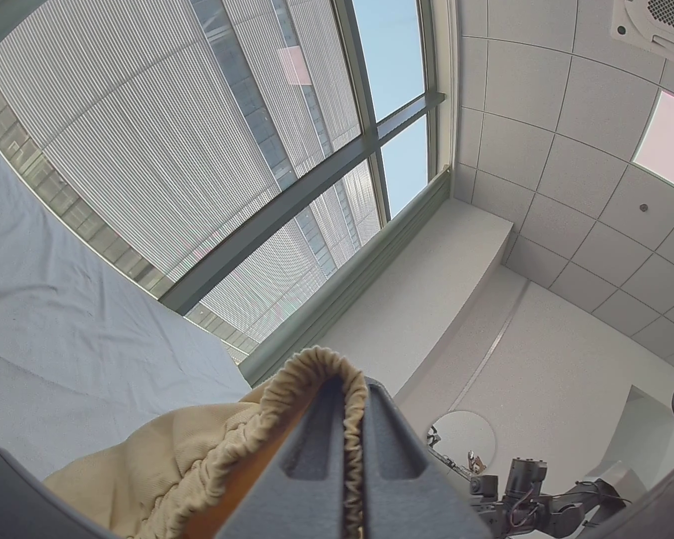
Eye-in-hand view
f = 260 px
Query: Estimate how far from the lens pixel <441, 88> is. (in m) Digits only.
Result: 1.87
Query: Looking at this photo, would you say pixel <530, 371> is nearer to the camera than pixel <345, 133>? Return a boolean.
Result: False
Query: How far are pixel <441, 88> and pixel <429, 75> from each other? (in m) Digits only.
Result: 0.18
